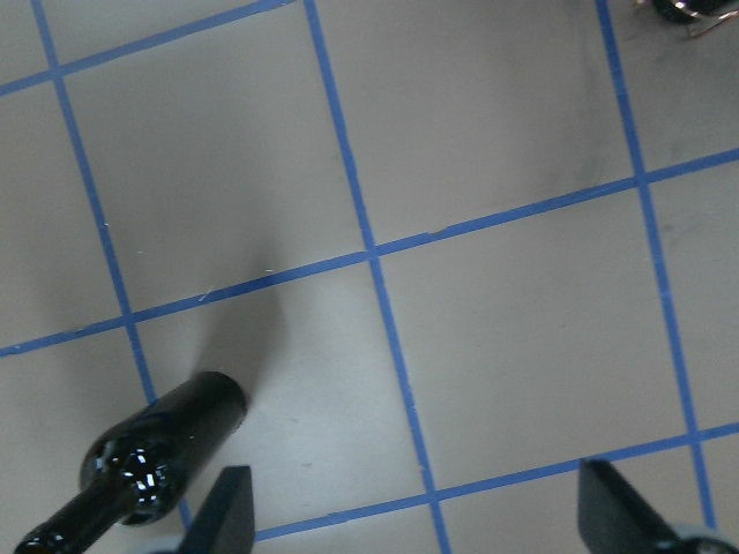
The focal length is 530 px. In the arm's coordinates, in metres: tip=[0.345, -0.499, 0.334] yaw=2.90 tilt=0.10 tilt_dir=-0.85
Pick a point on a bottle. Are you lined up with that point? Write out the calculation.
Bottle: pixel (140, 468)
Going straight down, the gripper lands at: (416, 326)
Error right in the image ≈ -0.175 m
Error up in the image ≈ -0.068 m
Image right, in the arm's axes = (cos(yaw), sin(yaw)) = (cos(2.90), sin(2.90)) = (-0.971, 0.239)
Image up, in the arm's axes = (-sin(yaw), cos(yaw)) = (-0.239, -0.971)
Move = error right × image right + error up × image up = -0.175 × (-0.971, 0.239) + (-0.068) × (-0.239, -0.971) = (0.186, 0.024) m
Goal = tip + move = (0.345, -0.499) + (0.186, 0.024) = (0.531, -0.475) m
Length of the move = √(0.186² + 0.024²) = 0.188 m
Lined up (within 0.02 m)? 0.188 ≥ 0.02, so no
